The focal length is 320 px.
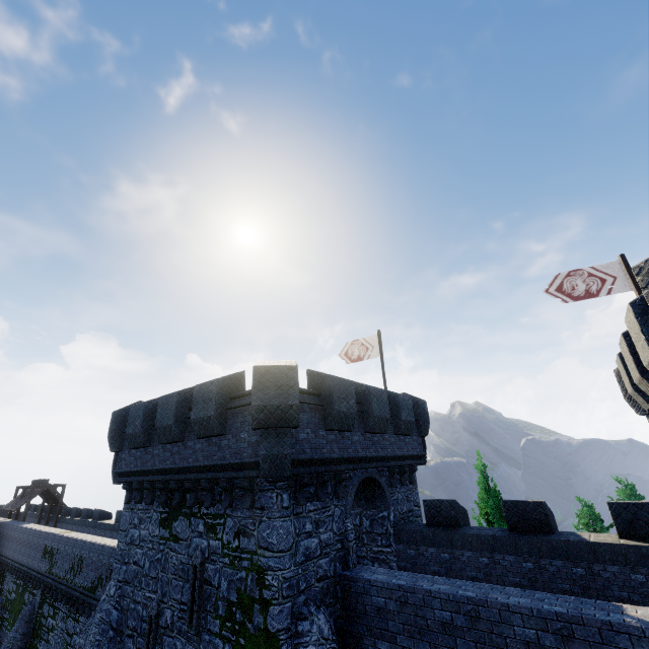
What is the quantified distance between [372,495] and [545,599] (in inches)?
280

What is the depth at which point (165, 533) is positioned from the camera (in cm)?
1188

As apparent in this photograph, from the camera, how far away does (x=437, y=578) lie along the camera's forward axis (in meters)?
9.26

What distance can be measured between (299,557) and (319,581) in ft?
3.79

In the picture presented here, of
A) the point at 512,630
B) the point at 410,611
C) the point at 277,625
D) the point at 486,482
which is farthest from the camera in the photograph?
the point at 486,482

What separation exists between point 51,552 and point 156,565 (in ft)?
68.2

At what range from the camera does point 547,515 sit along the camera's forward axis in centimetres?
1081

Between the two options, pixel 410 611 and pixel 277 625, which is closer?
pixel 277 625

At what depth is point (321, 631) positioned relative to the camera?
8.62m

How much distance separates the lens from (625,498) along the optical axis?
1355 inches

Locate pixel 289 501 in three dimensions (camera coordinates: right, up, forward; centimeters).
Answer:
(-103, -520, 954)

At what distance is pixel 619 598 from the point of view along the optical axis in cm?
892

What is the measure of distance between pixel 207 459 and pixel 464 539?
9449 millimetres

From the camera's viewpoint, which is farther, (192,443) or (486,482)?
(486,482)

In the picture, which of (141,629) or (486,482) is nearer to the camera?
(141,629)

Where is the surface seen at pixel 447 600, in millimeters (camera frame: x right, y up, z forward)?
(3159, -7085, 8320)

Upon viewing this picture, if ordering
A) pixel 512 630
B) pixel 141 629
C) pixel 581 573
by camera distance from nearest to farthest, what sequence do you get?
1. pixel 512 630
2. pixel 581 573
3. pixel 141 629

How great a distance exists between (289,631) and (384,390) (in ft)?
27.5

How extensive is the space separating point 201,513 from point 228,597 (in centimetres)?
265

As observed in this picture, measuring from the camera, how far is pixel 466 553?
11.4m

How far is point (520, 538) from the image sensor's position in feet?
34.7

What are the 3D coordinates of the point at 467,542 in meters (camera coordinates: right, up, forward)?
(5.06, -7.67, 11.45)

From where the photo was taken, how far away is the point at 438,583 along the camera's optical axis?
8883 mm
